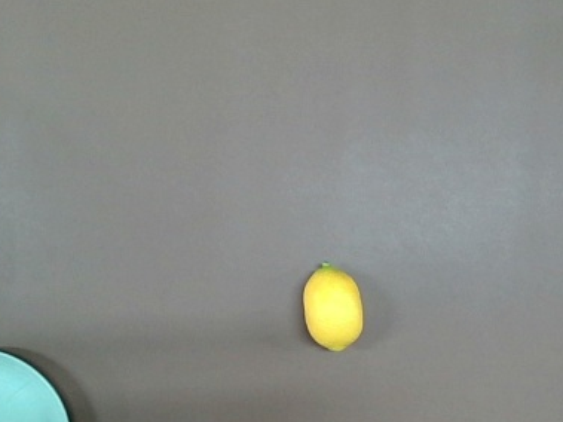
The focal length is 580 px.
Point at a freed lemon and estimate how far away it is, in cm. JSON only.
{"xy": [330, 297], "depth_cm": 57.3}
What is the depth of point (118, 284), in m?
0.62
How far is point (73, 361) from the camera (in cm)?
62.4
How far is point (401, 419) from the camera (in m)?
0.64
